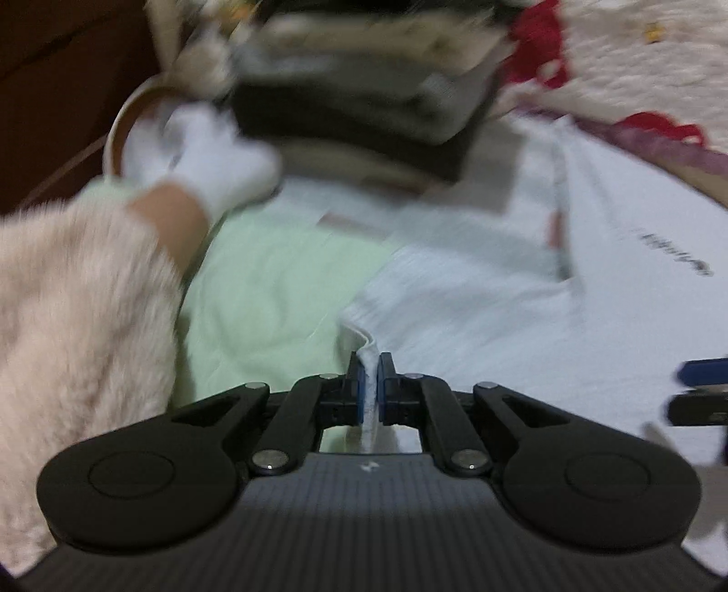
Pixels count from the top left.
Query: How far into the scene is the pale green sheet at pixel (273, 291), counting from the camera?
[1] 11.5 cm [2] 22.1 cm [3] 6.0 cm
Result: [2]
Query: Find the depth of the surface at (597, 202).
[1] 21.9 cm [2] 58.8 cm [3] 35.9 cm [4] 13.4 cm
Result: [3]
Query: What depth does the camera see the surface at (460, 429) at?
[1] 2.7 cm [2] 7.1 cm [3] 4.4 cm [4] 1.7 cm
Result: [2]
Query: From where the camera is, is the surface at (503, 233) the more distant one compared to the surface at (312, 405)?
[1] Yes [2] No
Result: [1]
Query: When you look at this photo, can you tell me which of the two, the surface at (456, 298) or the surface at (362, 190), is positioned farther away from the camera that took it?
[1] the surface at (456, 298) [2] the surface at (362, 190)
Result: [2]
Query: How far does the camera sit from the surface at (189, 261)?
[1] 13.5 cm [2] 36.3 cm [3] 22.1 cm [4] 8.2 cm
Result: [3]
